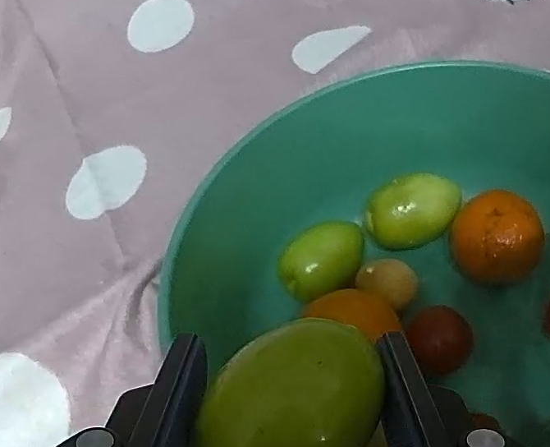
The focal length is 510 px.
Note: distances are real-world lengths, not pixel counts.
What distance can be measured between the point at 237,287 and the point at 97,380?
0.290 ft

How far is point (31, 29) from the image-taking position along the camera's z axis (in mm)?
449

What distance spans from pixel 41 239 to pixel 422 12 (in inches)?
14.05

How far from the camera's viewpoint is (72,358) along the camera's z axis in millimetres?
238

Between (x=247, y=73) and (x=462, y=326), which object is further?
(x=247, y=73)

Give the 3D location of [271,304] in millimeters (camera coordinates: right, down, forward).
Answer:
(-2, 38, 234)

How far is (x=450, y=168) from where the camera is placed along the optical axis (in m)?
0.25

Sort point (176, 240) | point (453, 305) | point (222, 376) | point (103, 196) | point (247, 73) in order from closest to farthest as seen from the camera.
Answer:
point (222, 376)
point (176, 240)
point (453, 305)
point (103, 196)
point (247, 73)

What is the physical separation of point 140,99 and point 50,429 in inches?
10.67

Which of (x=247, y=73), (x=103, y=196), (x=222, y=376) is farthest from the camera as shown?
(x=247, y=73)

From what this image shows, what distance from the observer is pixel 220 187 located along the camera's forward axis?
21.0cm

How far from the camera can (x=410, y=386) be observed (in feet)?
0.31

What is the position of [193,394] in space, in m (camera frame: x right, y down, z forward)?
(-0.017, 0.036, 0.102)

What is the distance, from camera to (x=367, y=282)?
0.22m

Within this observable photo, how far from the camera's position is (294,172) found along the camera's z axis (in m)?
0.24

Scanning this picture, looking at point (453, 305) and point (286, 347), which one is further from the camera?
point (453, 305)

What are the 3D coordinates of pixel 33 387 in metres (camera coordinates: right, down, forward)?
(-0.126, 0.086, 0.233)

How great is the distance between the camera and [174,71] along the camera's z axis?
1.370 feet

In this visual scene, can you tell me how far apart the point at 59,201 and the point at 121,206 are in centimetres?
6.0

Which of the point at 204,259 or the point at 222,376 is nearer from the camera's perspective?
the point at 222,376

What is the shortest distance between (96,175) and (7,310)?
11.9 cm

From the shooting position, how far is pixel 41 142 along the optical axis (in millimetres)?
397

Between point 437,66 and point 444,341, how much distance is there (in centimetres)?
12.5
